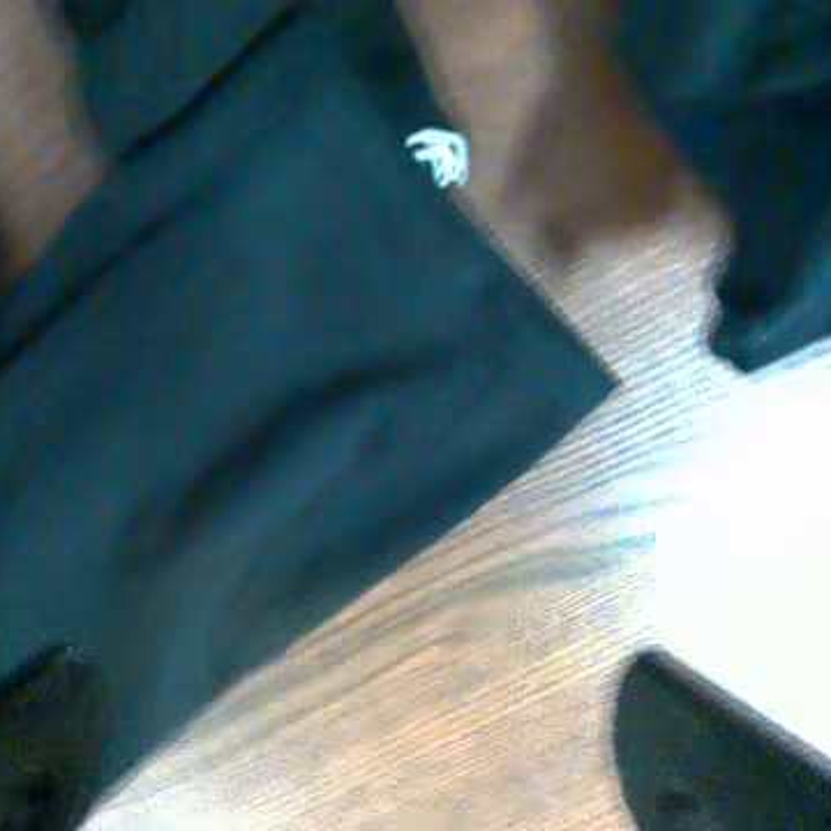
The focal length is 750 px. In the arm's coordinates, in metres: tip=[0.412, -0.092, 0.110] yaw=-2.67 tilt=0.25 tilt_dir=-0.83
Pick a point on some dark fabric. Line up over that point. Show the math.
Dark fabric: pixel (280, 372)
Going straight down, the gripper lands at: (384, 466)
Gap right in the picture ≈ -0.028 m
Gap up in the picture ≈ 0.025 m
Picture right, in the arm's axes = (cos(yaw), sin(yaw)) = (cos(-2.67), sin(-2.67)) = (-0.891, -0.454)
Picture up, in the arm's axes = (-sin(yaw), cos(yaw)) = (0.454, -0.891)
Move = gap right × picture right + gap up × picture up = -0.028 × (-0.891, -0.454) + 0.025 × (0.454, -0.891) = (0.036, -0.010) m
Goal = tip + move = (0.412, -0.092) + (0.036, -0.010) = (0.448, -0.102) m
Distance to move = √(0.036² + (-0.010)²) = 0.037 m
Lined up before moving (within 0.02 m)? 0.037 ≥ 0.02, so no
